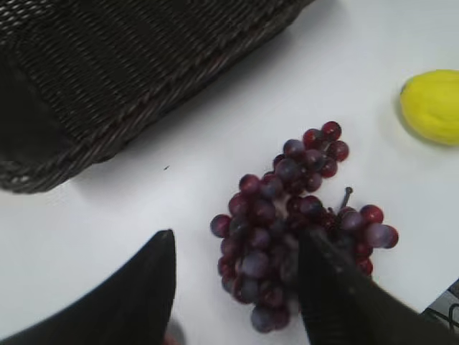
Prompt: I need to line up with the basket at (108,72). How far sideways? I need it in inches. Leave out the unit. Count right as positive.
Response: -4.7

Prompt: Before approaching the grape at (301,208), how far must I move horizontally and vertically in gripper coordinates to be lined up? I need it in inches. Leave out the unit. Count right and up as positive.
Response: [2.1, -2.4]

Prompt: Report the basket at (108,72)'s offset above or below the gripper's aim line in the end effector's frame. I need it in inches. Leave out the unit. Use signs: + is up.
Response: 1.3

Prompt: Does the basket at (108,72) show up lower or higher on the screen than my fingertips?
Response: higher

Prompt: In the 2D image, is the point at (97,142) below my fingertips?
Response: no

